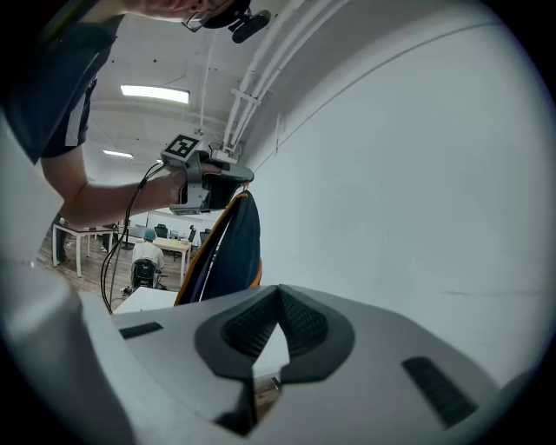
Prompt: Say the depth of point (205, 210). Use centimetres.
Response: ~26.5 cm

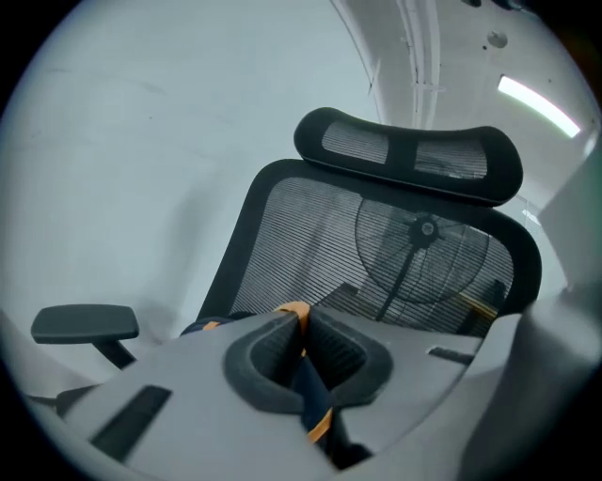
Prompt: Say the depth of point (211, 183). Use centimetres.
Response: ~32.0 cm

